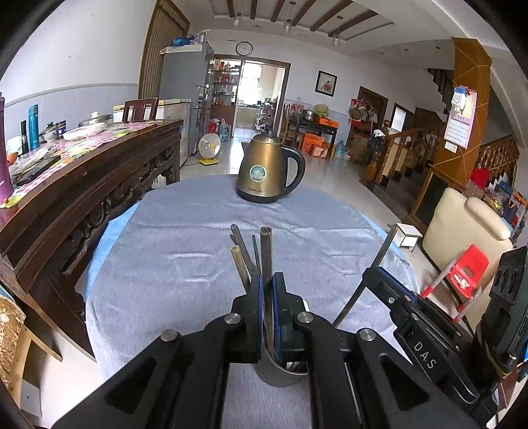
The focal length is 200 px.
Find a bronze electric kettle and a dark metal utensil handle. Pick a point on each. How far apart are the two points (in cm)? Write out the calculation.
Bronze electric kettle: pixel (267, 173), depth ~ 60.5 cm
Dark metal utensil handle: pixel (265, 250), depth ~ 11.2 cm
Difference across the image ~ 17.6 cm
Depth difference = 60.5 - 11.2 = 49.3 cm
Total distance = sqrt(difference across the image**2 + depth difference**2) = sqrt(17.6**2 + 49.3**2) = 52.3 cm
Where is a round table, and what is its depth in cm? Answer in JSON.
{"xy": [165, 237], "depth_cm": 44.2}
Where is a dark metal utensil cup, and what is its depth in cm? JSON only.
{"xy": [280, 374], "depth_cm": 17.9}
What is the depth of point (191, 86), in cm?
222.2
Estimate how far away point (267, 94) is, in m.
4.108
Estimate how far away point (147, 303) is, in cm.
29.5
